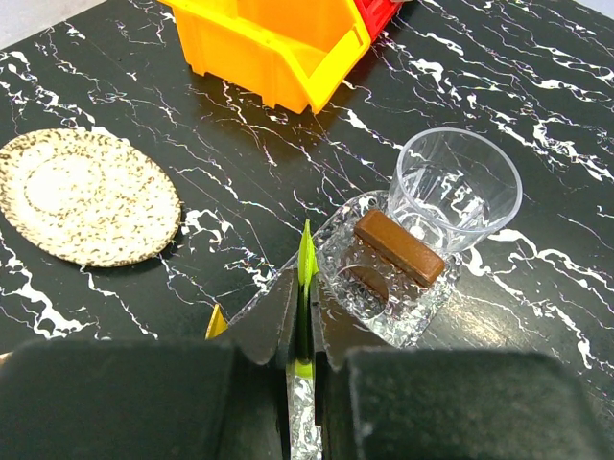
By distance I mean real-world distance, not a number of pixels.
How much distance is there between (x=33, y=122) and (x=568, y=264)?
52.0 cm

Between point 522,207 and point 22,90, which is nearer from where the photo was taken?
point 522,207

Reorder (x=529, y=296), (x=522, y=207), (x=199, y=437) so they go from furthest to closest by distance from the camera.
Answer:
1. (x=522, y=207)
2. (x=529, y=296)
3. (x=199, y=437)

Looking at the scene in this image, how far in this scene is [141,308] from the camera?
289mm

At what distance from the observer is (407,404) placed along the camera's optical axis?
3.3cm

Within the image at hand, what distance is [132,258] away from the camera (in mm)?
296

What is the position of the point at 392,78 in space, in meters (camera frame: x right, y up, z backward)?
(0.095, 0.175, -0.419)

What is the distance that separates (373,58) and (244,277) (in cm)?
29.9

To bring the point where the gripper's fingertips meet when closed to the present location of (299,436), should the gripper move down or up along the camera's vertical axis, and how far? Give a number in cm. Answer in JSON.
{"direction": "down", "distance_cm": 11.3}

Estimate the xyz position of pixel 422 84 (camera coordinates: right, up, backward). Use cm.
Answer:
(12.8, 16.7, -41.6)

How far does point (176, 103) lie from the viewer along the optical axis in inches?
15.21

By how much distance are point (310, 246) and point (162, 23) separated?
0.438 meters

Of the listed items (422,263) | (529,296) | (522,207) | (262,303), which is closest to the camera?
(262,303)

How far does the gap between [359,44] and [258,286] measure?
27.4 centimetres

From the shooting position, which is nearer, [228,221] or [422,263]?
[422,263]

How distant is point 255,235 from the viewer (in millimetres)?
322

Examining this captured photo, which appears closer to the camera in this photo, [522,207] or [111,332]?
[111,332]

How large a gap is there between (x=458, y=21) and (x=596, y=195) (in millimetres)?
274

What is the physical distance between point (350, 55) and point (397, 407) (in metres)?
0.400

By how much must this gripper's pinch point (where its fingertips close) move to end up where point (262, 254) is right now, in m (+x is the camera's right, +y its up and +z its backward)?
(-0.037, 0.002, -0.165)

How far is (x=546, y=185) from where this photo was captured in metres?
0.362

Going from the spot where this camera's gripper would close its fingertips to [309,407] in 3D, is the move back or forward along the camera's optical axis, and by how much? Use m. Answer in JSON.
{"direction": "forward", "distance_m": 0.099}

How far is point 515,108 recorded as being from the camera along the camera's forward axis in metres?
0.407

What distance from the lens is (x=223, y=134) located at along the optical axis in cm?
37.0

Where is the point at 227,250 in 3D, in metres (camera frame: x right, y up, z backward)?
(-0.068, -0.014, -0.314)

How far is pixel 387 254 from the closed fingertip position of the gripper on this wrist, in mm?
100

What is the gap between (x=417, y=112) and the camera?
397mm
